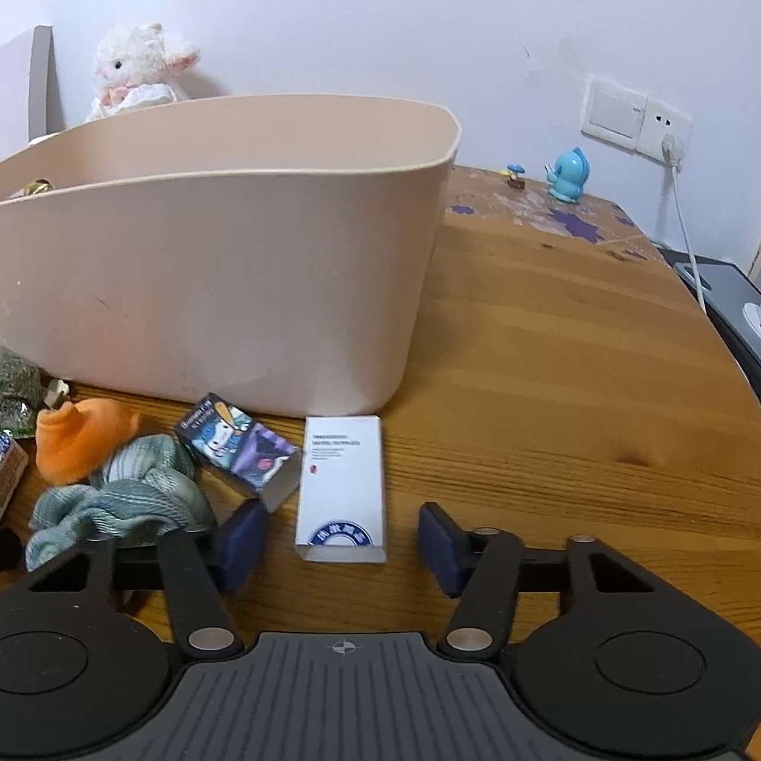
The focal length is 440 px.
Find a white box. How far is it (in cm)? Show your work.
Pixel: (340, 508)
Endpoints: (300, 489), (383, 489)
Apparent span = 383 − 300 = 83 px
Real span ≈ 3.1 cm
Depth = focal length × real span ÷ apparent span = 440 × 3.1 ÷ 83 = 16.4 cm
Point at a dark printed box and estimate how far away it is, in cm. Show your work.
Pixel: (223, 439)
Endpoints: (222, 476), (259, 423)
Apparent span = √((259 − 222)² + (476 − 423)²) = 65 px
Real span ≈ 2.6 cm
Depth = focal length × real span ÷ apparent span = 440 × 2.6 ÷ 65 = 17.6 cm
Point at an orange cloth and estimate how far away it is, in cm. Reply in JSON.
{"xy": [77, 437], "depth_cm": 14.2}
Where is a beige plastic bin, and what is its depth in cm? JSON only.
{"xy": [243, 249], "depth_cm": 12.4}
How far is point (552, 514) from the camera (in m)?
0.170
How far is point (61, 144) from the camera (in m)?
0.245
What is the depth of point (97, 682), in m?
0.042
